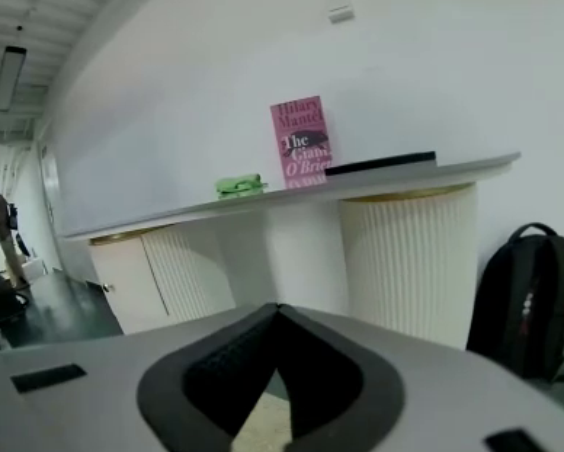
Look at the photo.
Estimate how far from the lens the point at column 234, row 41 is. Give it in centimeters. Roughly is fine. That's 73cm.
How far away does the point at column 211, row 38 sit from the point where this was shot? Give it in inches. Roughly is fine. It's roughly 30in from the lens.
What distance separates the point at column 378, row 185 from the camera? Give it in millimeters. About 248mm.
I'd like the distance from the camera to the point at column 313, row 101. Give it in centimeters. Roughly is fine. Estimated at 61cm.
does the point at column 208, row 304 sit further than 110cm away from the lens no
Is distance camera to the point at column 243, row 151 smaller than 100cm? yes
